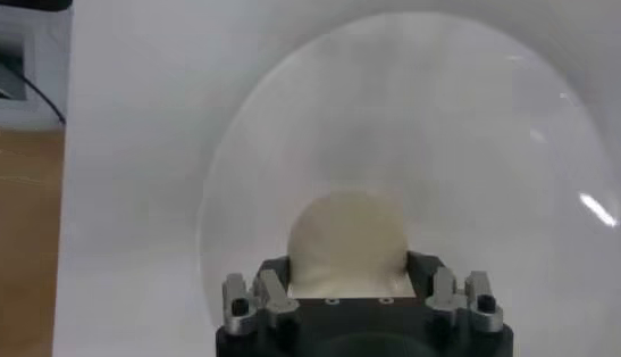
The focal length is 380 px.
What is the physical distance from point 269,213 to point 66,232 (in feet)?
0.448

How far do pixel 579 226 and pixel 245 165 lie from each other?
261 millimetres

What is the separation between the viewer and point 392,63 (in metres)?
0.259

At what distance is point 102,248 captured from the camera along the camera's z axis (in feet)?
0.861

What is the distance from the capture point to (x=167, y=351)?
26.9cm

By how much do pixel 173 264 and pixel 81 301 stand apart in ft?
0.214

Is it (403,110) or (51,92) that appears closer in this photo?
(403,110)

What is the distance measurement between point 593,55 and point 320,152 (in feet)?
0.797

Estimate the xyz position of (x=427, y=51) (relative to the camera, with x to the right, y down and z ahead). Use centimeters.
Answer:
(8.2, -8.9, 25.7)

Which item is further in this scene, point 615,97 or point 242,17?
point 615,97

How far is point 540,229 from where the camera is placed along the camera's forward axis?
0.286 meters

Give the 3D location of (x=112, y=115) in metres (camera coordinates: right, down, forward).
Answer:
(-0.133, -0.042, 0.259)

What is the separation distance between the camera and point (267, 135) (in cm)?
25.3

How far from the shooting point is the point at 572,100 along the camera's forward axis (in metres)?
0.262

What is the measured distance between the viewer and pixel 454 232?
0.283 m

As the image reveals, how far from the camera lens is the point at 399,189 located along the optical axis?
0.908 feet
